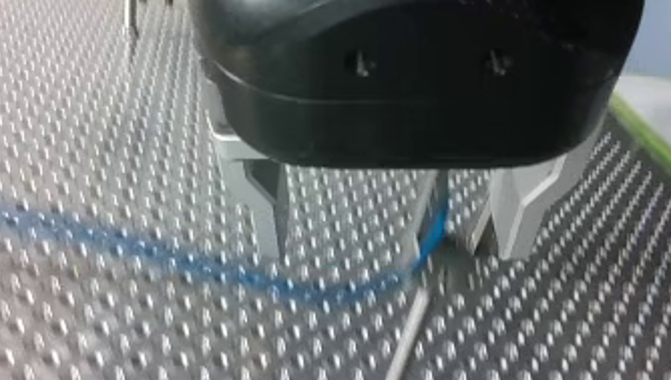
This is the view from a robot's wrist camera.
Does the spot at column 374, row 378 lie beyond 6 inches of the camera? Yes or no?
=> yes
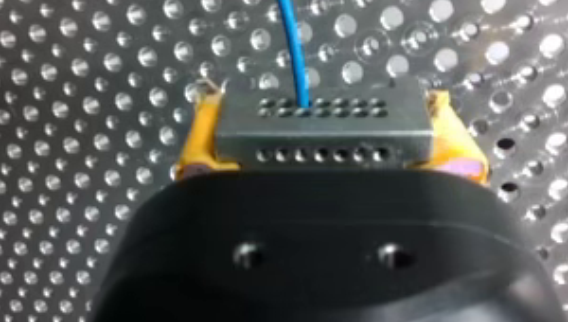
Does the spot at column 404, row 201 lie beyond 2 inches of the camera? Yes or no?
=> yes
